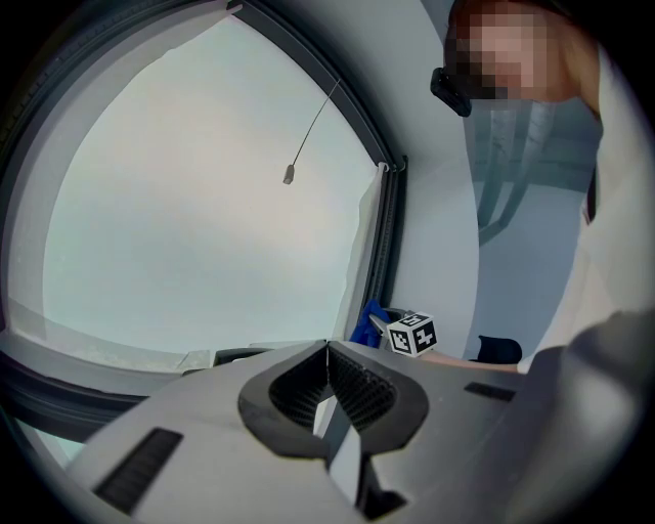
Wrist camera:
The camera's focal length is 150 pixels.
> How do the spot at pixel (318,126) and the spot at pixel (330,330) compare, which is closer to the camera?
spot at pixel (318,126)
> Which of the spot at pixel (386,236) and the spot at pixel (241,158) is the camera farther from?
spot at pixel (386,236)
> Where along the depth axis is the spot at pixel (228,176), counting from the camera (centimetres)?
20.3
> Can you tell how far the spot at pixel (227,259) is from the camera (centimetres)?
22.1
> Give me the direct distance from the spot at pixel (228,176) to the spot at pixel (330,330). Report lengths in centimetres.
44.5
